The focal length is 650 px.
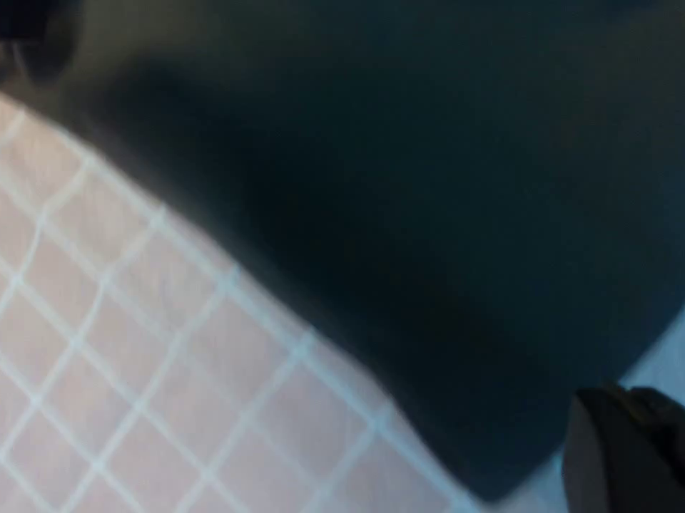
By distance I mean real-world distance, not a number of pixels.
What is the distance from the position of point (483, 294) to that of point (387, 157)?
0.073m

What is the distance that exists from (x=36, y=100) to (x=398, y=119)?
196 mm

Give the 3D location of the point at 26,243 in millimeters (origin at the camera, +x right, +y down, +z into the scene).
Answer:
(-166, -7, 352)

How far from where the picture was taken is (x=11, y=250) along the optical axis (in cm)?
35.5

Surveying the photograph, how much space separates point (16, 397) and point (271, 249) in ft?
0.550

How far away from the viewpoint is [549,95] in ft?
0.857

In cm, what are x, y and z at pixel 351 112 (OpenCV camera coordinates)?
(0.4, -6.4, 28.8)

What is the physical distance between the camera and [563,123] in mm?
260

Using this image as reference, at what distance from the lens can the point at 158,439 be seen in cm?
32.6

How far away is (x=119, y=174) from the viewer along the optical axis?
1.092ft

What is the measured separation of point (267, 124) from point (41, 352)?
0.568 ft

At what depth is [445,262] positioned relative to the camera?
27.6 cm

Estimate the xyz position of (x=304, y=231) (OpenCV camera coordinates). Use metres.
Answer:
(-0.017, -0.012, 0.297)

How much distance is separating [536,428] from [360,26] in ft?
0.617

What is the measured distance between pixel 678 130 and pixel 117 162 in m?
0.258

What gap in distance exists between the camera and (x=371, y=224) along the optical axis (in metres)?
0.286

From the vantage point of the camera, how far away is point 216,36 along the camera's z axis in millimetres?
307

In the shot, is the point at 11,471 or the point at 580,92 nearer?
the point at 580,92

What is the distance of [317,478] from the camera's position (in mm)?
297
